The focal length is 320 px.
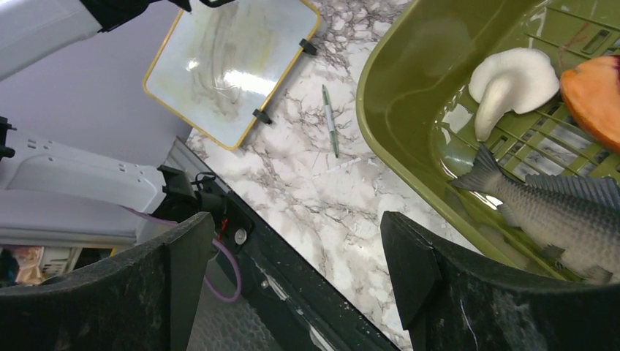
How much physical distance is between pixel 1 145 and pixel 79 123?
13.97 inches

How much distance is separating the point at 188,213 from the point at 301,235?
199mm

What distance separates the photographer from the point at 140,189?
0.468 metres

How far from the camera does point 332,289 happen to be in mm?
444

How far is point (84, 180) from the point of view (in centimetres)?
41.5

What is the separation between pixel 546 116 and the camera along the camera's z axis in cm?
31.1

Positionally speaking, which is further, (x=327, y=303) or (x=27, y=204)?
(x=27, y=204)

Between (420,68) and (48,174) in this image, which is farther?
(48,174)

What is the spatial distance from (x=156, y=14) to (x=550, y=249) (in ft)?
2.518

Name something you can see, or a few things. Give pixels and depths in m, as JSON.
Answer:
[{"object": "olive-green tub", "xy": [398, 81], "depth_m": 0.308}, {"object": "white mushroom", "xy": [512, 77], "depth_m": 0.308}, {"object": "orange slice", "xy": [595, 96], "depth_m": 0.265}]

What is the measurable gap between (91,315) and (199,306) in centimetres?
60.6

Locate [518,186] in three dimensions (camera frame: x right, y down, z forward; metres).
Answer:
(0.199, 0.008, 0.303)

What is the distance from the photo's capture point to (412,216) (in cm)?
39.7

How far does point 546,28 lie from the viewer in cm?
32.5

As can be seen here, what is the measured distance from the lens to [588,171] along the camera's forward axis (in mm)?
285

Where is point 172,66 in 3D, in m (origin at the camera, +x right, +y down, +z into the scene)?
(-0.254, -0.202, 0.570)

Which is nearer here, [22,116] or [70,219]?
[22,116]

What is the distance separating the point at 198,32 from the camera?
55.3 centimetres
